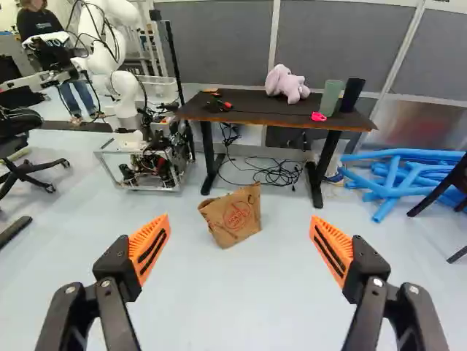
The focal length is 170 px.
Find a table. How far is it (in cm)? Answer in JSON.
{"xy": [277, 124], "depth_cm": 94.2}
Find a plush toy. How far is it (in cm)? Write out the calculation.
Pixel: (288, 85)
Edges: (267, 75), (306, 97)
Span in the image = sqrt((306 - 267)^2 + (97 - 75)^2) = 45 px
Physical span ≈ 30.6 cm
Distance = focal length * physical span / span in the image = 170 * 30.6 / 45 = 115.6 cm
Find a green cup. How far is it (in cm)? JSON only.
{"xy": [330, 99], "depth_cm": 90.5}
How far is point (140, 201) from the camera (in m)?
1.355
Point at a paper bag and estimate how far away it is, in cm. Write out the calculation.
Pixel: (235, 218)
Edges: (208, 227), (259, 209)
Span in the image = sqrt((259 - 208)^2 + (227 - 209)^2) = 54 px
Physical span ≈ 33.3 cm
Distance = focal length * physical span / span in the image = 170 * 33.3 / 54 = 104.8 cm
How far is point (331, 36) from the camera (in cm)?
114.5
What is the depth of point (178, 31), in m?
1.304
